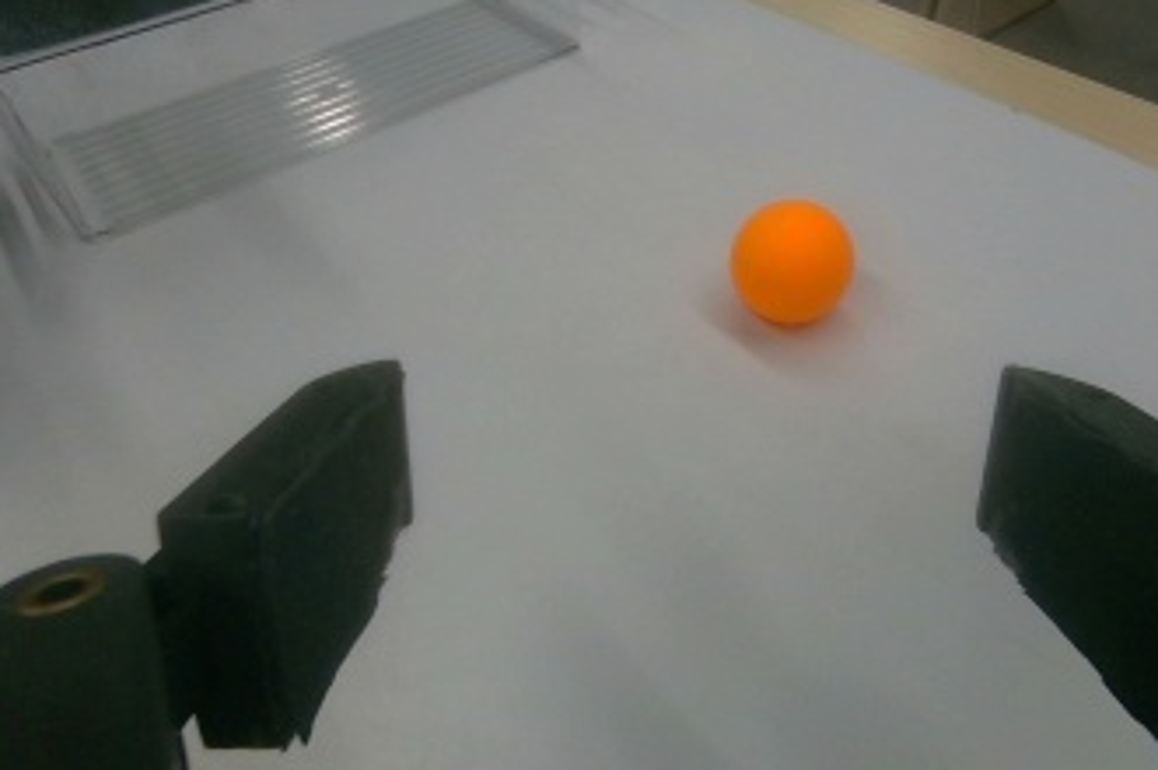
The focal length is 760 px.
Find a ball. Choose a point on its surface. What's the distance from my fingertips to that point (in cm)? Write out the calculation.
Where the fingertips would meet: at (684, 408), depth ≈ 11.2 cm
Ball: at (792, 260), depth ≈ 24.0 cm
Forward = object depth − fingertip depth = 24.0 − 11.2 = 12.8 cm
Right of the fingertips ≈ 4.4 cm
Down from the fingertips ≈ -3.7 cm
Total distance = √(forward² + right² + down²) = √(12.8² + 4.4² + (-3.7)²) = 14.0 cm
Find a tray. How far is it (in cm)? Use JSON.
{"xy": [253, 89], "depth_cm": 34.5}
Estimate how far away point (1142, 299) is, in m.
0.269
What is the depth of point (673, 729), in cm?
17.7
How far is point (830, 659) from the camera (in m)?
0.186
